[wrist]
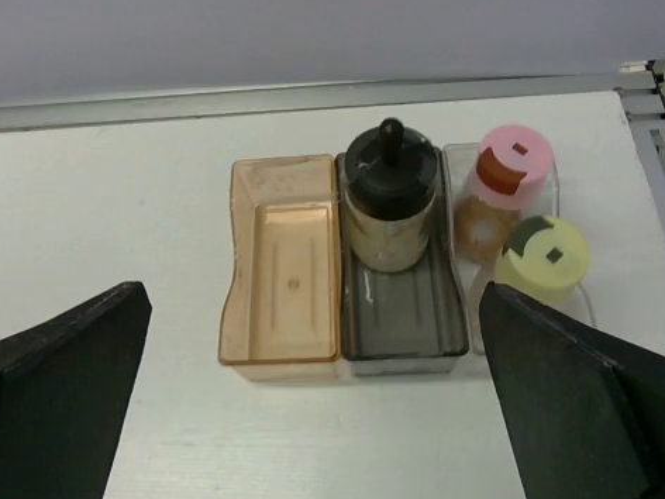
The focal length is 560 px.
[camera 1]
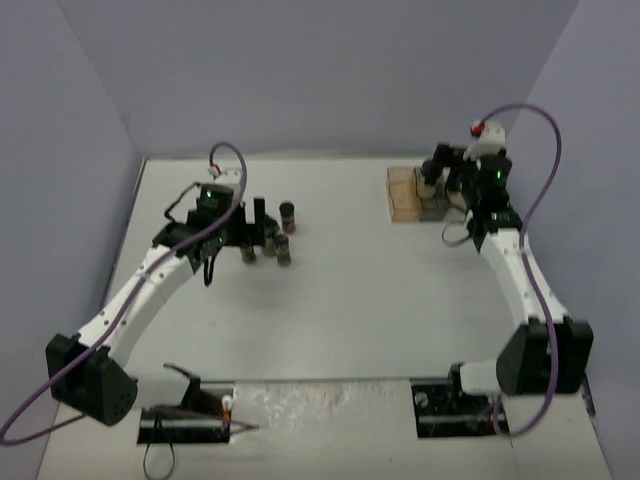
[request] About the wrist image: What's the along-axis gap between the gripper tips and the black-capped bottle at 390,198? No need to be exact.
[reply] 16cm
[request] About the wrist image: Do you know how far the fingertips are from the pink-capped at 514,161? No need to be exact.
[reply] 25cm
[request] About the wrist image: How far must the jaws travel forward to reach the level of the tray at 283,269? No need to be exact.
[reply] 18cm
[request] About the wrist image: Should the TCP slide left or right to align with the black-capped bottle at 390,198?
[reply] right
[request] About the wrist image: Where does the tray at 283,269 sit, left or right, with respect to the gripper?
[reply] left
